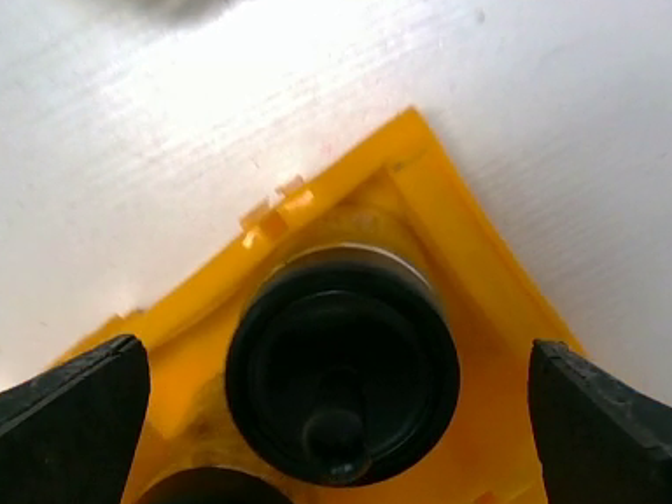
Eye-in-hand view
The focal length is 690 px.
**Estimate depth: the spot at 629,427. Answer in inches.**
3.6

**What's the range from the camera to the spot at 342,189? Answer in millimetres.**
208

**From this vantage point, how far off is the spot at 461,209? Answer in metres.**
0.237

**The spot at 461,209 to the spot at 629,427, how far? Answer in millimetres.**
150

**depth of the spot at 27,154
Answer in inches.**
11.1

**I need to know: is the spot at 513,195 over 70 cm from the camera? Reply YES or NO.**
NO

